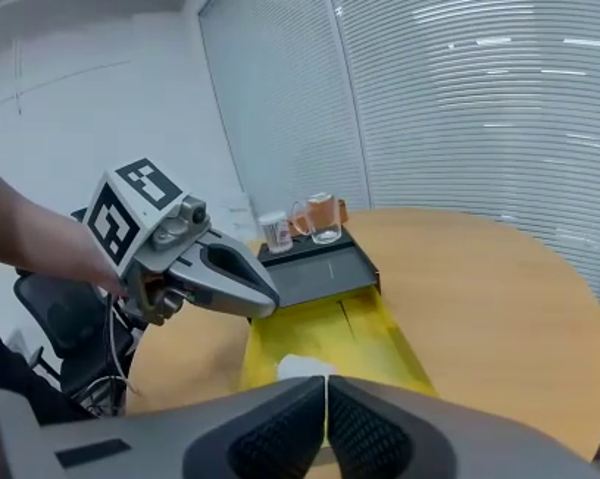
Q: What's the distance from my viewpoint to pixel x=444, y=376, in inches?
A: 7.6
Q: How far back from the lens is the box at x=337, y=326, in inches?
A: 12.4
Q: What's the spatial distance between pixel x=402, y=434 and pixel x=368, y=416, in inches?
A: 0.7
